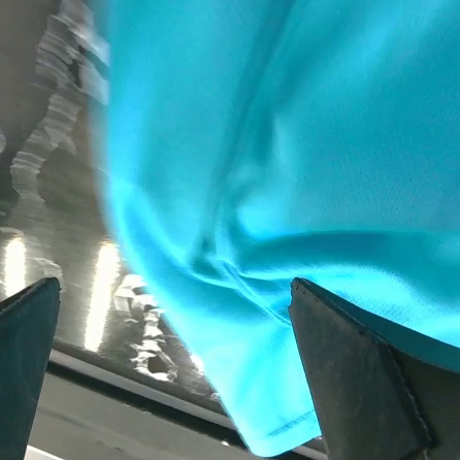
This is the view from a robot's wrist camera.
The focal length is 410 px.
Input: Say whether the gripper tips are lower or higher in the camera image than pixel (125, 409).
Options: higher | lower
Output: higher
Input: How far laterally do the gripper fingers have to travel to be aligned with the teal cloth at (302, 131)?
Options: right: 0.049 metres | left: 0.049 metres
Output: right: 0.049 metres
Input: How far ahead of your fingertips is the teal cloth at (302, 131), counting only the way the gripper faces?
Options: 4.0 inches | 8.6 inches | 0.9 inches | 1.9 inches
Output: 1.9 inches
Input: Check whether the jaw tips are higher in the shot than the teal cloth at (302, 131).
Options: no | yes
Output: no
